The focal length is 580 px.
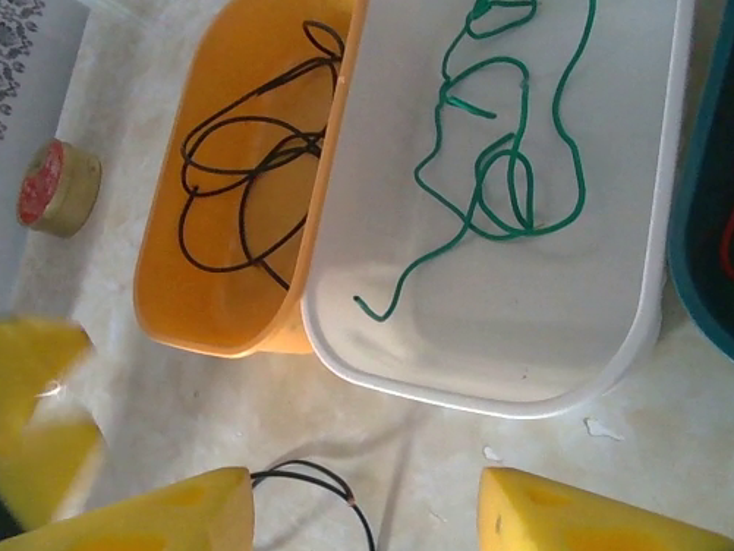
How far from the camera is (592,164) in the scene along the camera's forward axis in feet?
0.913

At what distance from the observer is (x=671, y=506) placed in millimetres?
226

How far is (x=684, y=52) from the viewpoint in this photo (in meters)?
0.207

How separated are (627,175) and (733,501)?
14.2 cm

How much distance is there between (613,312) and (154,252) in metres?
0.287

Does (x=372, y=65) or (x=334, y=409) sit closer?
(x=372, y=65)

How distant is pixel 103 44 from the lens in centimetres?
68.3

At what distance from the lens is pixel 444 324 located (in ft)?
1.005

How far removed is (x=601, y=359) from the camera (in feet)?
0.833

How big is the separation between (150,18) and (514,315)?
0.548 meters

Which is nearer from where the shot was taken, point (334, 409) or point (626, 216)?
point (626, 216)

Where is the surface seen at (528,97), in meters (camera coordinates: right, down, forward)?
(0.086, -0.095, 0.309)

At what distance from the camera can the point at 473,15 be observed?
1.083ft

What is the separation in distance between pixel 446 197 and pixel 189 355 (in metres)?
0.233

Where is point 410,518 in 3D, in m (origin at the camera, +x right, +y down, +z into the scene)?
(0.022, 0.123, 0.292)

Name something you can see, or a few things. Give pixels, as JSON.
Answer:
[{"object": "loose cable", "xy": [371, 547]}, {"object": "green cable", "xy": [509, 141]}]

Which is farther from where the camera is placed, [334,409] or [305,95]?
[305,95]

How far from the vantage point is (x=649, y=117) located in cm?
26.6
